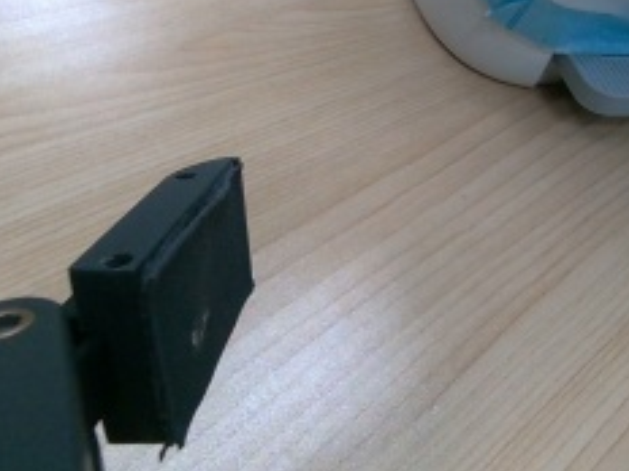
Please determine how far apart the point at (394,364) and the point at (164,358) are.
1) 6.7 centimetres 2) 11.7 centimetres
2) 11.7 centimetres
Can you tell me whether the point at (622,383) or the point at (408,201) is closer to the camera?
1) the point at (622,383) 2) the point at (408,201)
1) the point at (622,383)
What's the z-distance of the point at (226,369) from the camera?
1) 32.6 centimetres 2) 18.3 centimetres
2) 18.3 centimetres
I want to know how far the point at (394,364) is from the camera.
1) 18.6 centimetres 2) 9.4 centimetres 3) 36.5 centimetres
1) 18.6 centimetres
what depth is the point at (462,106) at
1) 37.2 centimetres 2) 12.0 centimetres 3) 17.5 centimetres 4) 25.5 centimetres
4) 25.5 centimetres
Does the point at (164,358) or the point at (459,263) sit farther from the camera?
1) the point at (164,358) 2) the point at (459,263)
2) the point at (459,263)
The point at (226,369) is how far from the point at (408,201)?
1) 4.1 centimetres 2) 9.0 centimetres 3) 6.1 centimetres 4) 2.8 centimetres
2) 9.0 centimetres
